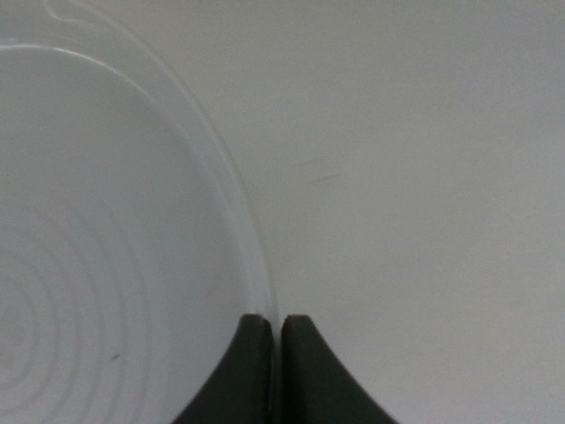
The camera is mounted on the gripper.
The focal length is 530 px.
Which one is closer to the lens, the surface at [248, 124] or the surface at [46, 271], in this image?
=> The surface at [46, 271].
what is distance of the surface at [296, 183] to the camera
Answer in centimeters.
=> 21.1 centimeters.
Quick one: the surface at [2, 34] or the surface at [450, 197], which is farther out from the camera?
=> The surface at [450, 197].
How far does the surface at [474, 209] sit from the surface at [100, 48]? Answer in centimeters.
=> 16.8 centimeters.
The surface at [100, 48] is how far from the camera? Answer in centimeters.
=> 23.0 centimeters.
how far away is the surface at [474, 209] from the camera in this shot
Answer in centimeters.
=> 19.9 centimeters.
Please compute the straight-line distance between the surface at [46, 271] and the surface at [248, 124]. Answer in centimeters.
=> 10.1 centimeters.
